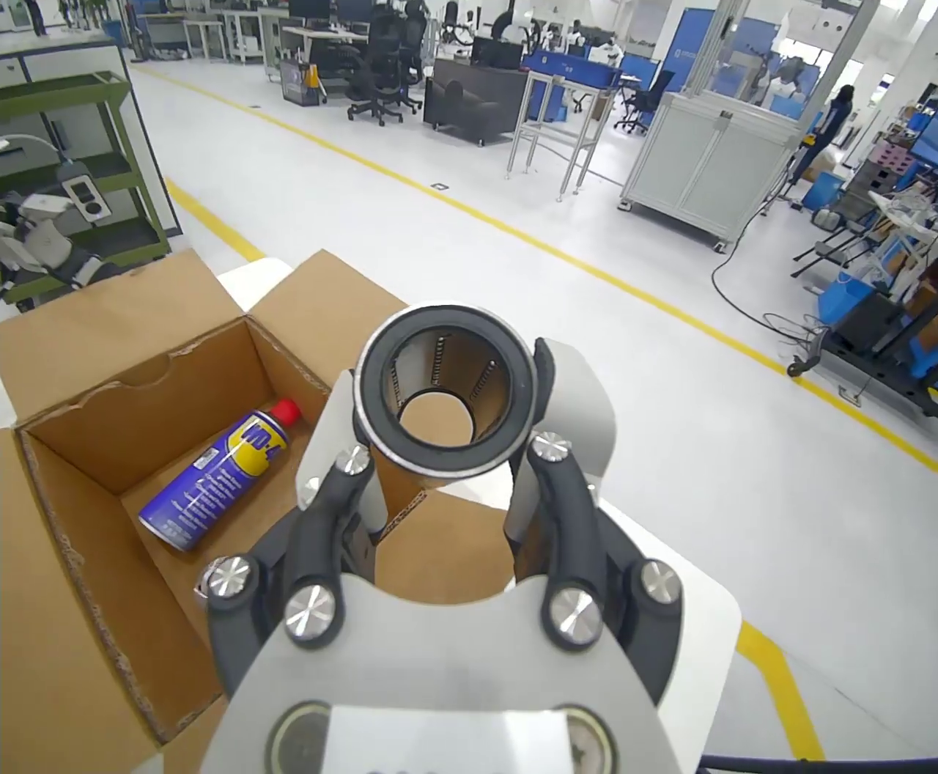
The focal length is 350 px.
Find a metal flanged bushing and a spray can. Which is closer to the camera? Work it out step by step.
Metal flanged bushing: pixel (457, 350), depth ≈ 11.6 cm
Spray can: pixel (184, 511), depth ≈ 34.1 cm
Compare the depths: 11.6 < 34.1
Closer to the camera: metal flanged bushing
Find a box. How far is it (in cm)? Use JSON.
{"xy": [122, 377], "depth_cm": 33.6}
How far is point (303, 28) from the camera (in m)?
3.315
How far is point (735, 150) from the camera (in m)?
2.253
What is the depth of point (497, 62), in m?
3.292
